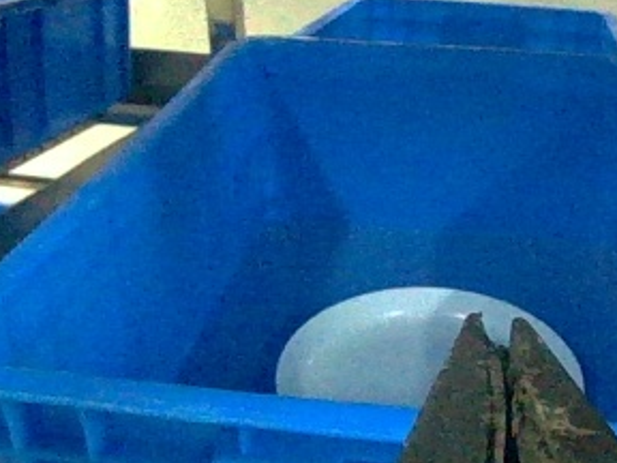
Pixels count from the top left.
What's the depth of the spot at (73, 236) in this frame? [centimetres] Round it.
around 40 centimetres
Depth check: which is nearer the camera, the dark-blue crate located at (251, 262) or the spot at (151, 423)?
the spot at (151, 423)
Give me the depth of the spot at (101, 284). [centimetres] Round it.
around 43 centimetres
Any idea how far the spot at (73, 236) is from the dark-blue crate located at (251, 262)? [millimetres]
around 278 millimetres
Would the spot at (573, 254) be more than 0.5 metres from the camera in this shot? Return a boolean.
true
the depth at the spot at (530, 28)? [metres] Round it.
around 1.05 metres
